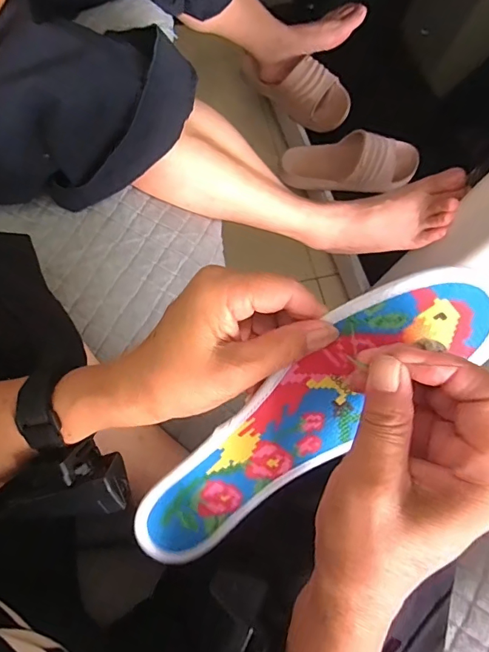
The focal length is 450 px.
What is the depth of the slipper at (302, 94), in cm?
90.5
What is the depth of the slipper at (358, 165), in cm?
84.3
